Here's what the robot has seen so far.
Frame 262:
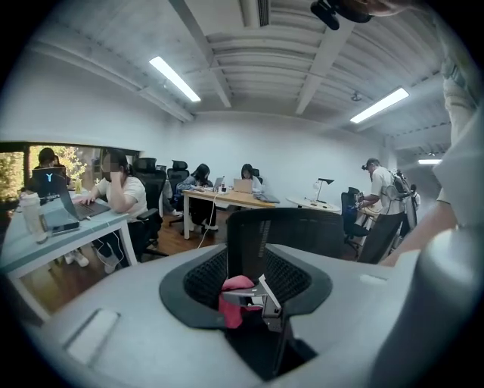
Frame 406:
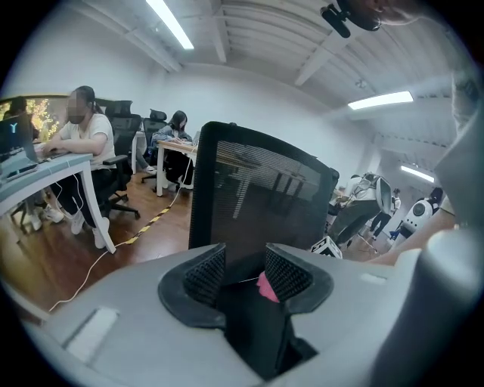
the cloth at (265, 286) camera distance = 0.26 m
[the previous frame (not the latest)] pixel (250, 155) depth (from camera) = 2.56 m
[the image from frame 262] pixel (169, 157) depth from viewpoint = 2.87 m
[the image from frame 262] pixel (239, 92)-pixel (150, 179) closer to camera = pixel (150, 179)
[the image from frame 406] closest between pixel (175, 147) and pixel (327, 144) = pixel (175, 147)
